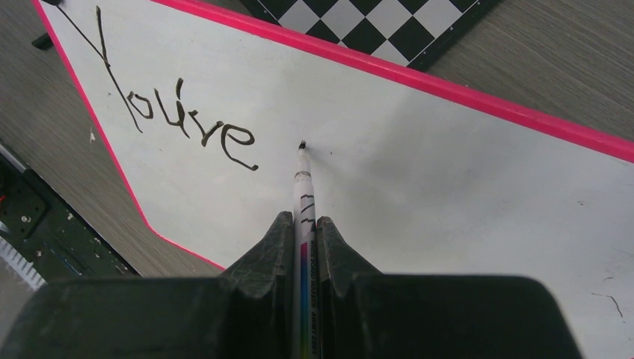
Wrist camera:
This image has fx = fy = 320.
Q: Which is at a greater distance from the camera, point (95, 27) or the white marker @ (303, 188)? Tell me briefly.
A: That would be point (95, 27).
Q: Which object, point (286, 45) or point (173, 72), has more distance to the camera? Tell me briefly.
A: Probably point (173, 72).
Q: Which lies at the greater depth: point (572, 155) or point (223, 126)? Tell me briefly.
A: point (223, 126)
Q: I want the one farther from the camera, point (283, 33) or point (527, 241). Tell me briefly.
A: My answer is point (527, 241).
